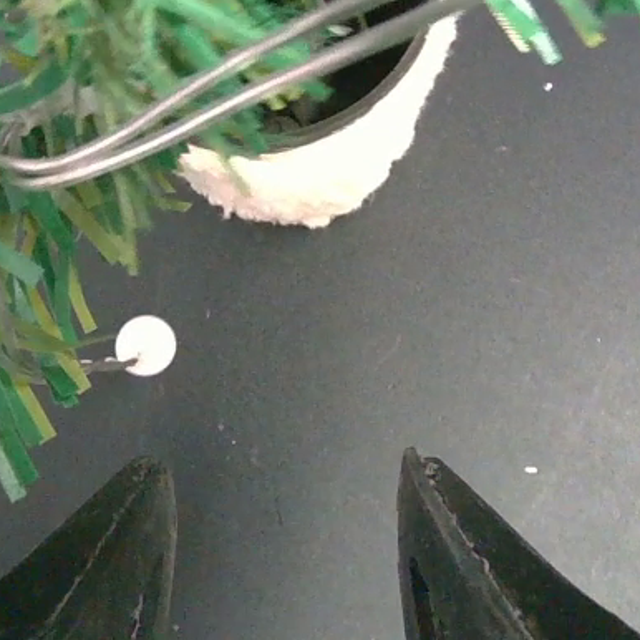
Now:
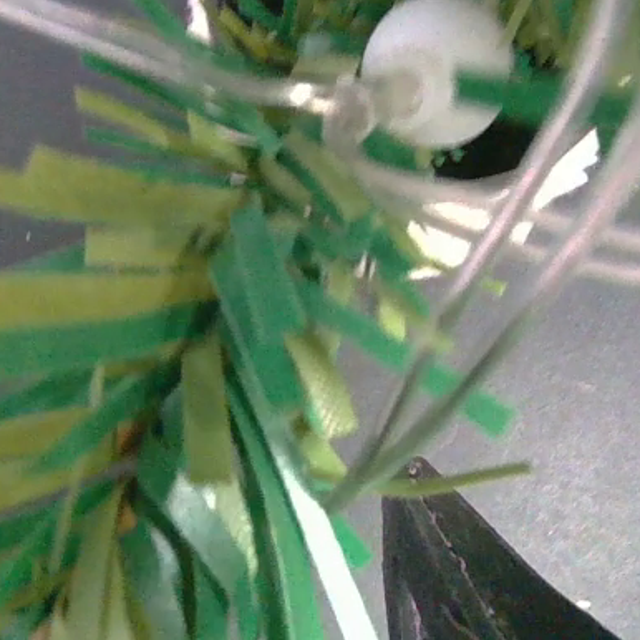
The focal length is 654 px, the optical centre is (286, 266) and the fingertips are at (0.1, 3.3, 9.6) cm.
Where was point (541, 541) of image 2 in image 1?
[485, 422]
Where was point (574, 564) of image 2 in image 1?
[517, 437]
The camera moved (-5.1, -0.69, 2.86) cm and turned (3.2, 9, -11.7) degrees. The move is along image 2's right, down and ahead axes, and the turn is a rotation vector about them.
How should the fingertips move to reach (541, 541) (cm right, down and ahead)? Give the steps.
Same point in image 1: (485, 422)
Lens distortion: small
Corrected for the turn = (485, 422) rotated by (-3.2, -9, 11.7) degrees = (342, 482)
Parallax in x = 342 - 541 = -199 px
Pixels from centre = 342 - 286 = 56 px
Depth = (focal length * move right - pixels from centre * move ahead) / parallax = (654 * (-5.1) - 56 * 2.86) / (-199) = (-3335.4 - 160.16) / (-199) = -3495.56 / (-199) = 17.6 cm
Right of the camera = (x - centre x) * depth / focal length = (541 - 286) * 17.6 / 654 = 6.9 cm
Down from the camera = (y - centre y) * depth / focal length = (541 - 266) * 17.6 / 654 = 7.4 cm
Offset = (right, down, depth) - fingertips = (6.9, 7.4, 17.6) - (0.1, 3.3, 9.6) = (6.8, 4.1, 8.0) cm
Between the fingers? no
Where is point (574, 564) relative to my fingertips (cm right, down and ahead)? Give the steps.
Same point in image 1: (517, 437)
Lens distortion: small
Corrected for the turn = (517, 437) rotated by (-3.2, -9, 11.7) degrees = (369, 502)
Parallax in x = 369 - 574 = -205 px
Pixels from centre = 369 - 286 = 83 px
Depth = (focal length * move right - pixels from centre * move ahead) / parallax = (654 * (-5.1) - 83 * 2.86) / (-205) = (-3335.4 - 237.38) / (-205) = -3572.78 / (-205) = 17.4 cm
Right of the camera ~ 7.8 cm
Down from the camera ~ 8.1 cm
Offset = (right, down, depth) - fingertips = (7.8, 8.1, 17.4) - (0.1, 3.3, 9.6) = (7.7, 4.8, 7.8) cm
Between the fingers? no
